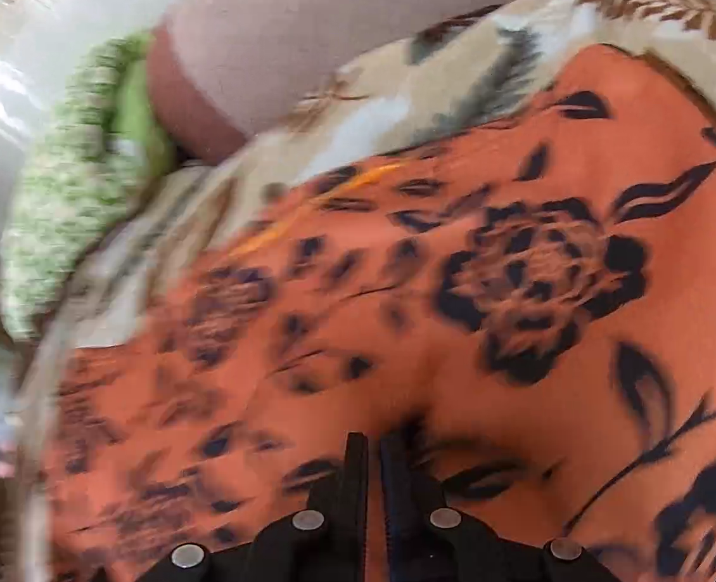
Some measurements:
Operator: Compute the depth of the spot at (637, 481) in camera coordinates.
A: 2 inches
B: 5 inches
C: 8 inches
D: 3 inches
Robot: D
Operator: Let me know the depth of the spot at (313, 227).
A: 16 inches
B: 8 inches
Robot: B
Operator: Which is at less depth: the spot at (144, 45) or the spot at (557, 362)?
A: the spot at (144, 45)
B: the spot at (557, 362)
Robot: B
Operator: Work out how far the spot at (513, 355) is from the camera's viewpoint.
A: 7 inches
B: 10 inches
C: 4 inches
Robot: C
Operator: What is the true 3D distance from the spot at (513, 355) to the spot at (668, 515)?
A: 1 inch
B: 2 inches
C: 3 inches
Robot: C
